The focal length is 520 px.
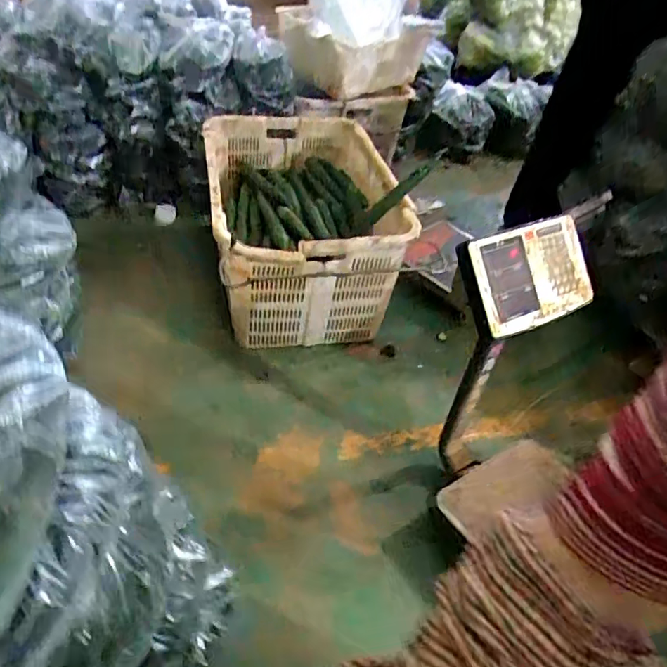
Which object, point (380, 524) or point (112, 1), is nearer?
point (380, 524)

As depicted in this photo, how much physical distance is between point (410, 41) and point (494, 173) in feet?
2.105

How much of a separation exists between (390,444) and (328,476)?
0.617 ft

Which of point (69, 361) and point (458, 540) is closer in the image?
point (458, 540)

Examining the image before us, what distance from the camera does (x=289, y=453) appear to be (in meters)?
1.182

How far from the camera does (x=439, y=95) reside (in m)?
2.309

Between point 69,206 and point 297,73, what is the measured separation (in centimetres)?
91.0

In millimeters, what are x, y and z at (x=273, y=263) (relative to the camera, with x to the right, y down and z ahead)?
(-138, -156, 1185)

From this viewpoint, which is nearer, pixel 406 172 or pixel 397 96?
pixel 397 96

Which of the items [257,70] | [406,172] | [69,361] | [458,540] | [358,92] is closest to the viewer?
[458,540]

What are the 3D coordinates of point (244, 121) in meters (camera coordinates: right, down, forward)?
(-0.279, -0.657, 1.665)

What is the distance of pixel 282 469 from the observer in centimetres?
113.6

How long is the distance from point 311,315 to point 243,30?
968mm

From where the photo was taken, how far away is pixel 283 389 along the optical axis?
4.499 ft

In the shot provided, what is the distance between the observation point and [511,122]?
2412 millimetres

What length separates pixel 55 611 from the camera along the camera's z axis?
0.469 meters

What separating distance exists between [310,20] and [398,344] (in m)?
0.948

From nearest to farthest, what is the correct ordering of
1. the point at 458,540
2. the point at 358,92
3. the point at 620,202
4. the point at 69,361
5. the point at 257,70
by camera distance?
the point at 458,540 < the point at 69,361 < the point at 620,202 < the point at 257,70 < the point at 358,92

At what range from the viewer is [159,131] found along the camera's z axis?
5.564 feet

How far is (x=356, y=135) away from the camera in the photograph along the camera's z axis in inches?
68.62

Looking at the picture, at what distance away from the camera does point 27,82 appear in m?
1.473

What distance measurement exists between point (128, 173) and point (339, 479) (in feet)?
4.214

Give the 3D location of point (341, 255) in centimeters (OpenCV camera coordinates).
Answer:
(1.6, -17.9, 123.5)
